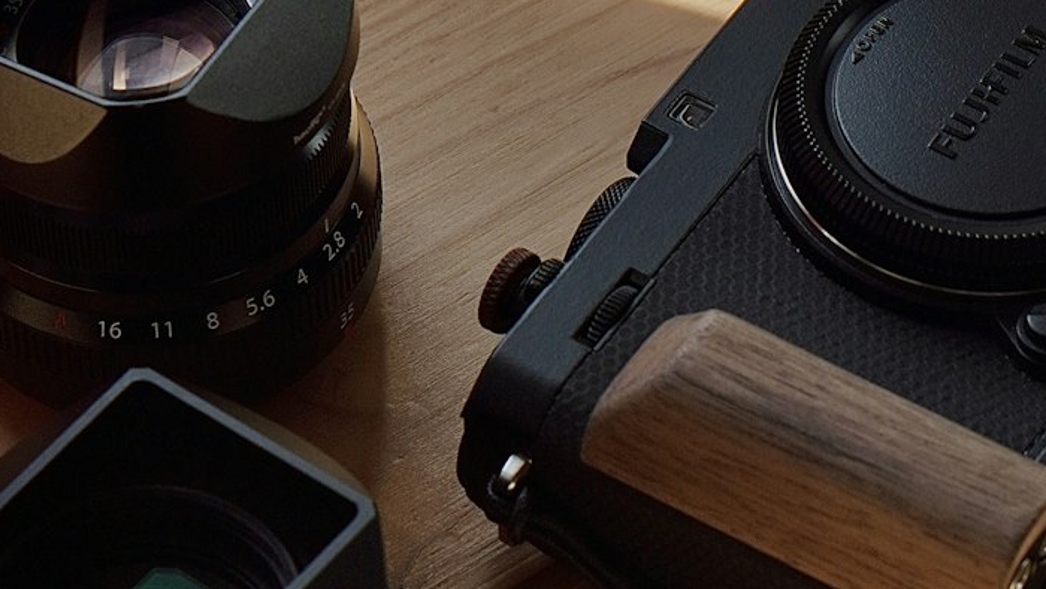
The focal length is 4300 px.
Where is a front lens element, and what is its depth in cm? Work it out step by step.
Location: (129, 26)
Edge pixels: (14, 47), (247, 3)
Span in the image = √((247 − 14)² + (47 − 3)²) = 237 px
Actual span ≈ 3.2 cm
Depth = focal length × actual span ÷ span in the image = 4300 × 3.2 ÷ 237 = 58.1 cm
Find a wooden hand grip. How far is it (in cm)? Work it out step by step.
Location: (830, 474)
Edge pixels: (614, 380), (1022, 559)
Span in the image = √((1022 − 614)² + (559 − 380)²) = 446 px
Actual span ≈ 5.6 cm
Depth = focal length × actual span ÷ span in the image = 4300 × 5.6 ÷ 446 = 54.0 cm
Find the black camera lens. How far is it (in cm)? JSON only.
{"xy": [147, 102], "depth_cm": 53.5}
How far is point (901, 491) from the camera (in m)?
0.536
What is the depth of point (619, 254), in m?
0.572
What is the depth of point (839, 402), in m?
0.544
